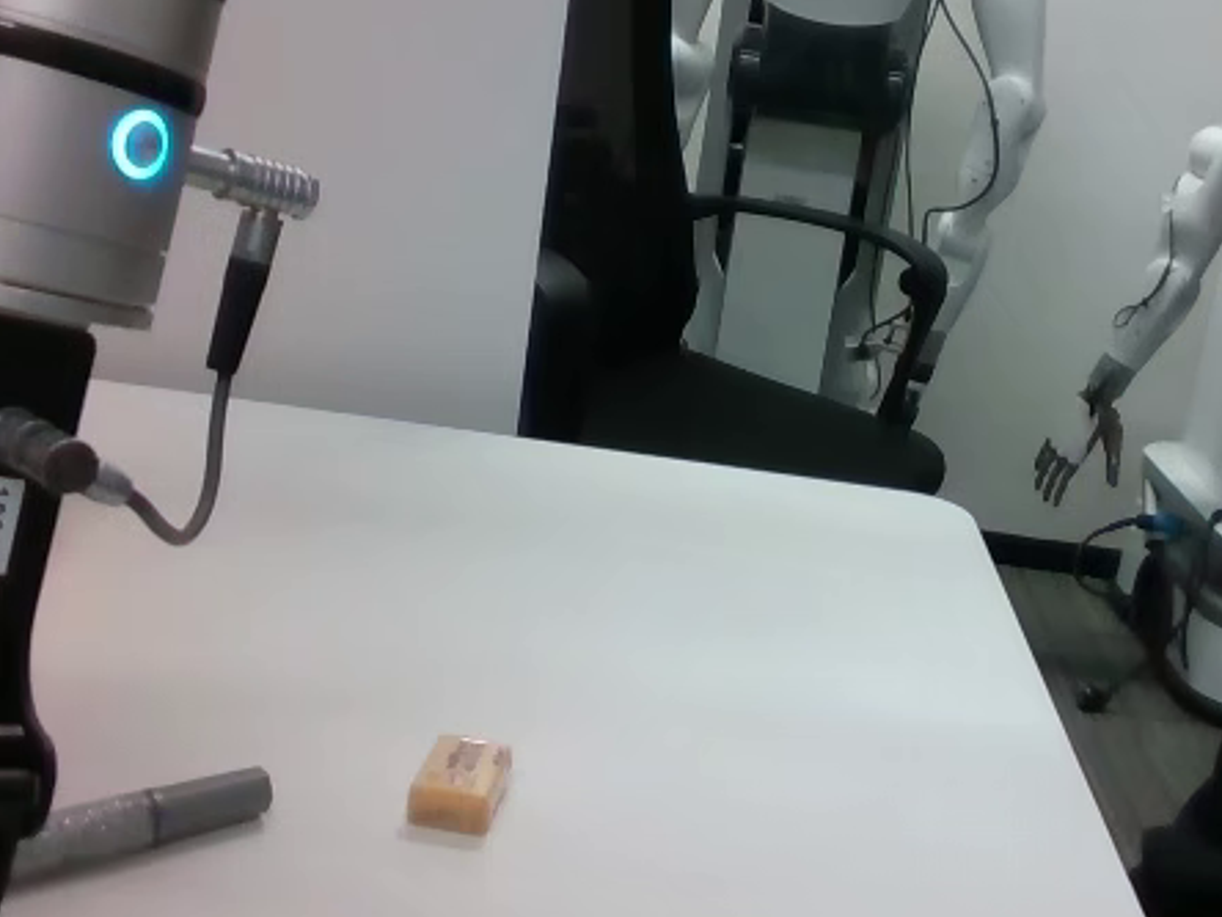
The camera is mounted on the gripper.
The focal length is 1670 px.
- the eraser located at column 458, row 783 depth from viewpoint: 45.9 centimeters.
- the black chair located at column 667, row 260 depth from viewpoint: 207.0 centimeters.
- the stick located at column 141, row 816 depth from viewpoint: 42.5 centimeters.
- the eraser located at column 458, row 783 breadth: 2.4 centimeters.
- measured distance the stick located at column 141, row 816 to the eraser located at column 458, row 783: 8.2 centimeters.
